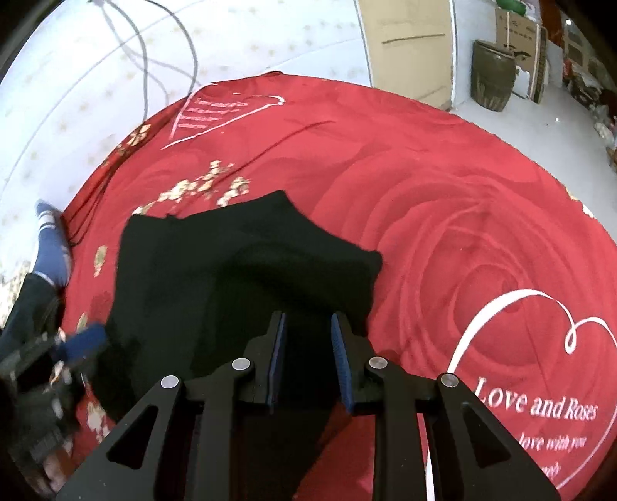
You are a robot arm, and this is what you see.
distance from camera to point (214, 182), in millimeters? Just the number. 234
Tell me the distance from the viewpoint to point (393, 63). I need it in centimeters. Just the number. 64.7
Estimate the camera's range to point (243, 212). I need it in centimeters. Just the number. 17.3
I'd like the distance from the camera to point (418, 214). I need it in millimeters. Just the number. 153
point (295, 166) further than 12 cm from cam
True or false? True.
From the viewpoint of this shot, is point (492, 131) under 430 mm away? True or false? False.
